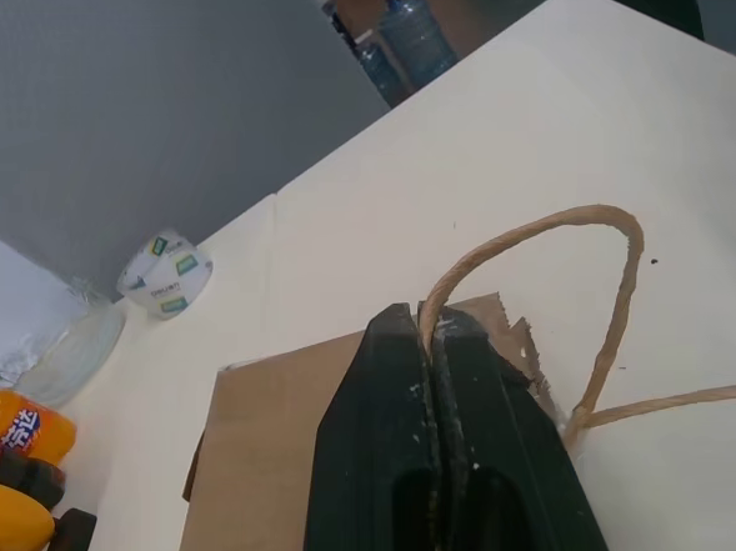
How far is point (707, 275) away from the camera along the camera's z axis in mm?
221

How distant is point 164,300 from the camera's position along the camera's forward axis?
545mm

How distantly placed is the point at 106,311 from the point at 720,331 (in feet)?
2.072

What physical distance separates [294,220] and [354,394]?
1.547 feet

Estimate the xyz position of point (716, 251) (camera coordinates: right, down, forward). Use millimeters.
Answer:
(164, -11, 226)

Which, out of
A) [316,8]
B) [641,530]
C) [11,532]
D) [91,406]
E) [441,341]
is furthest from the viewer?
[316,8]

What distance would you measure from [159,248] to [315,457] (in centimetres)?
57.5

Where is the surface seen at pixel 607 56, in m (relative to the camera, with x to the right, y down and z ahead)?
(0.186, -0.170, 0.375)

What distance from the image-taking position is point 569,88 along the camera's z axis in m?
0.380

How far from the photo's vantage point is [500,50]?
1.623 ft

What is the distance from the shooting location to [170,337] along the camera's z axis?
0.533m

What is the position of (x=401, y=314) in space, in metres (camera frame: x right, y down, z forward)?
(0.006, 0.007, 0.088)

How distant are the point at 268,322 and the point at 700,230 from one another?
32.1cm

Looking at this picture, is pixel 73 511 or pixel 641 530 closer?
pixel 641 530

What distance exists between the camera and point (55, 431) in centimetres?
49.6

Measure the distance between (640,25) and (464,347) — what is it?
0.416m

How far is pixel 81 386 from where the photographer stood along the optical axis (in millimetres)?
589

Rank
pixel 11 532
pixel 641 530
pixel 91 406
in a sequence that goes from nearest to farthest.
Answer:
pixel 641 530
pixel 11 532
pixel 91 406

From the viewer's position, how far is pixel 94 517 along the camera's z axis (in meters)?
0.401

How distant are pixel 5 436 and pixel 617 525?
0.512 m

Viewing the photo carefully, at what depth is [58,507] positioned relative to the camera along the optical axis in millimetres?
446

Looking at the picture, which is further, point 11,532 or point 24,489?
point 24,489
